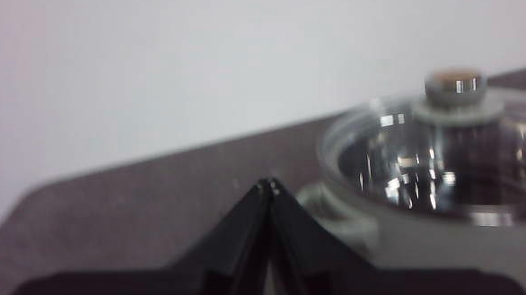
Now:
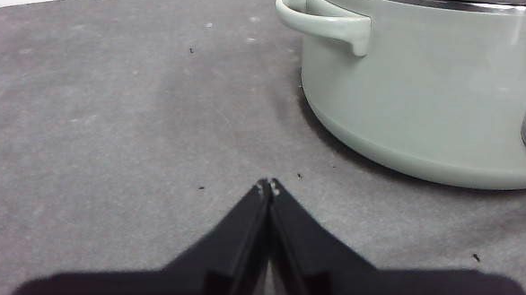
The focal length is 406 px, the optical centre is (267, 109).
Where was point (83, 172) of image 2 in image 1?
out of view
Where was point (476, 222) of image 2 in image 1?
out of view
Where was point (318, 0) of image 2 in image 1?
[330, 196]
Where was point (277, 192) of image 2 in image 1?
on the gripper
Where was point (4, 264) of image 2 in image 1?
out of view
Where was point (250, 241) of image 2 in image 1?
on the gripper
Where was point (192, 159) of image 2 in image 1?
out of view
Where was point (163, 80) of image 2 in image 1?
hidden
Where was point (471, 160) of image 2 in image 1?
out of view
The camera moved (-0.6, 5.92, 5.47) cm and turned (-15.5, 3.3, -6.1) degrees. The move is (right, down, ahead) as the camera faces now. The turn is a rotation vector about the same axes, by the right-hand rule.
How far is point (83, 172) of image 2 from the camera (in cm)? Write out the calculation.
In image 1: out of view, so can't triangulate
Estimated depth ≈ 31.9 cm
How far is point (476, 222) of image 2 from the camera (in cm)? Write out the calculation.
In image 1: out of view, so can't triangulate
Estimated depth ≈ 25.6 cm
